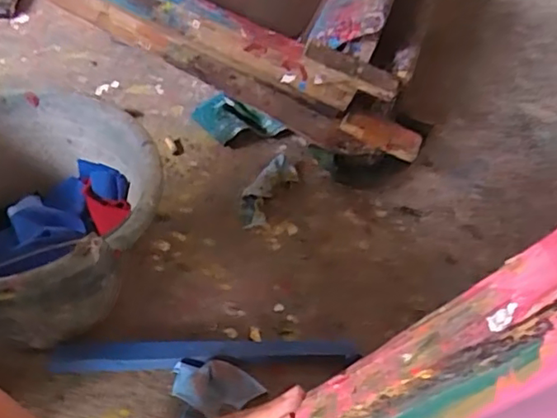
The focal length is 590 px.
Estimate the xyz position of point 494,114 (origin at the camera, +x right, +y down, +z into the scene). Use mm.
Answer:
(283, -120, 889)

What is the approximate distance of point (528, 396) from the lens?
0.248 meters

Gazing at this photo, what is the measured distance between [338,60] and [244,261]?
0.769ft

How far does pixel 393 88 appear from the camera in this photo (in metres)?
0.680

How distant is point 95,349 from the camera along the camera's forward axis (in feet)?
1.723

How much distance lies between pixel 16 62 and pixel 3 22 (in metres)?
0.109

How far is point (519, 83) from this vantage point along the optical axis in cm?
94.7

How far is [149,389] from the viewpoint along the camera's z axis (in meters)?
0.523

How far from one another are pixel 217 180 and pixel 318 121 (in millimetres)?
136

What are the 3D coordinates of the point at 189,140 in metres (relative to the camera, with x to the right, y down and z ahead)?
(-0.119, -0.087, 0.771)

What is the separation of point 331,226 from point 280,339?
169 mm

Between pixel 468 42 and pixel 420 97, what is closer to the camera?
pixel 420 97

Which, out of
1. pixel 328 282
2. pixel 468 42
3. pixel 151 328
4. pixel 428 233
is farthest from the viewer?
pixel 468 42

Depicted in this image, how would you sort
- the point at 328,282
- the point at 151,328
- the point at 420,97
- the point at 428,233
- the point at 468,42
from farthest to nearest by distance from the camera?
the point at 468,42 → the point at 420,97 → the point at 428,233 → the point at 328,282 → the point at 151,328

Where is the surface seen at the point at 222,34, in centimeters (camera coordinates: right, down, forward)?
(-6.7, -18.8, 68.0)

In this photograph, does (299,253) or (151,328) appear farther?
(299,253)

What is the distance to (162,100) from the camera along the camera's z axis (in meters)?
0.831

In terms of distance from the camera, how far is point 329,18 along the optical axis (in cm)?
73.9

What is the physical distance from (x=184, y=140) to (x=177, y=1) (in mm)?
169

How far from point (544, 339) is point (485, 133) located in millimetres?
646

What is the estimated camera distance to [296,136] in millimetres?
784

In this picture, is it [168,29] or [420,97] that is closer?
[168,29]

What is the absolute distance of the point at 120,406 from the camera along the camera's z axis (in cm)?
50.4
